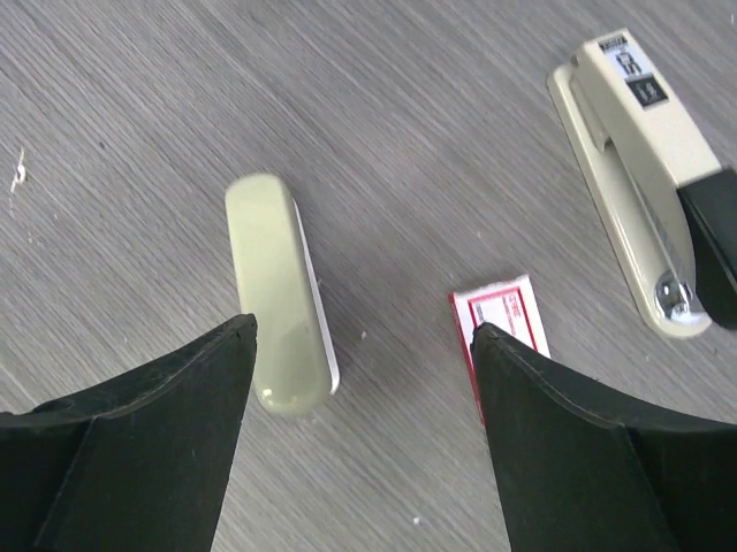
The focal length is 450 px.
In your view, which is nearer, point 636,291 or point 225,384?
point 225,384

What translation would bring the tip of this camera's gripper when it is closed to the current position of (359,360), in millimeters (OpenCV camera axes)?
(-2, 25, 77)

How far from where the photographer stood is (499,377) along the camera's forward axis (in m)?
0.119

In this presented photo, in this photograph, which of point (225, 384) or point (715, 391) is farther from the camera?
point (715, 391)

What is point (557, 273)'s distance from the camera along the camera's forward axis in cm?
23.1

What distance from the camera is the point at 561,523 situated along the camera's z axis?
82 mm

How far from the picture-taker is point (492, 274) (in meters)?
0.231

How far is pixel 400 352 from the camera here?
0.745 ft

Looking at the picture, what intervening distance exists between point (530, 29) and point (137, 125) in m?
0.216

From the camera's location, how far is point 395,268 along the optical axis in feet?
0.756

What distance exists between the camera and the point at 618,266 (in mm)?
232

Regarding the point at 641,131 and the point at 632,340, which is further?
the point at 632,340

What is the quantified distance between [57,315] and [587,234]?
27.6 centimetres

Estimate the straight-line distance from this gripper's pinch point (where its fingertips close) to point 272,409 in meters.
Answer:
0.052

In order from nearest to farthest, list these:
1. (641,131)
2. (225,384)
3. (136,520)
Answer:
(136,520), (225,384), (641,131)

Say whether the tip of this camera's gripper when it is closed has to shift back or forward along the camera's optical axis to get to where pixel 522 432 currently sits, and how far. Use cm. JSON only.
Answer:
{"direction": "back", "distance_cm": 4.8}

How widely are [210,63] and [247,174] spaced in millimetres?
64

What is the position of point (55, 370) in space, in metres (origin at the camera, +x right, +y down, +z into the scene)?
(-0.159, 0.048, 0.225)

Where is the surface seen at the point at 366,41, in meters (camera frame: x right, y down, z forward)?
(-0.002, -0.126, 0.241)

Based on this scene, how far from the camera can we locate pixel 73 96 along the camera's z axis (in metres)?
0.237

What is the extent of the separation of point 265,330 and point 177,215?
9.6 centimetres

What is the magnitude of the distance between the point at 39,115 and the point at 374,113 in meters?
0.177

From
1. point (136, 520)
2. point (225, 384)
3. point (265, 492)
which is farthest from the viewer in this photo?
point (265, 492)

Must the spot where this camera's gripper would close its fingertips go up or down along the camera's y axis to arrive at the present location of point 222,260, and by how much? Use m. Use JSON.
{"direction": "up", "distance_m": 0.026}

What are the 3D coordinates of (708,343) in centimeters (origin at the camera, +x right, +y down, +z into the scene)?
(17.3, 3.5, 22.8)

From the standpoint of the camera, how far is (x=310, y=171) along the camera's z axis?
0.234m

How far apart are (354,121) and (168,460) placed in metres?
0.193
